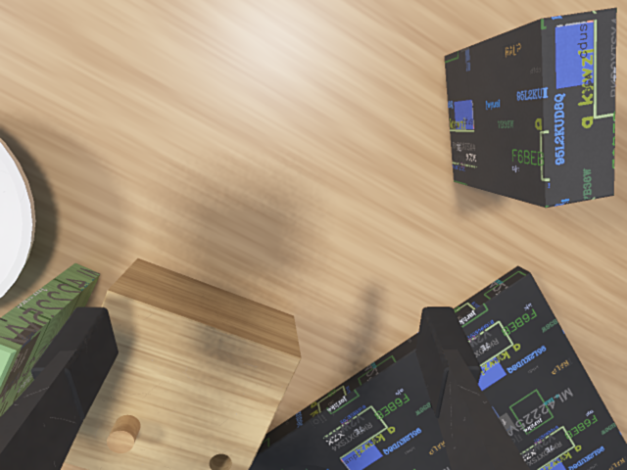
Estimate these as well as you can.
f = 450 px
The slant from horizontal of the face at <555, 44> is 0 deg.
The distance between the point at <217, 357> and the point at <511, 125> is 5 in.
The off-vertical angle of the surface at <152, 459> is 90 deg.
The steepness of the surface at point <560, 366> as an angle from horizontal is 0 deg.
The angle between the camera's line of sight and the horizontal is 75 deg.
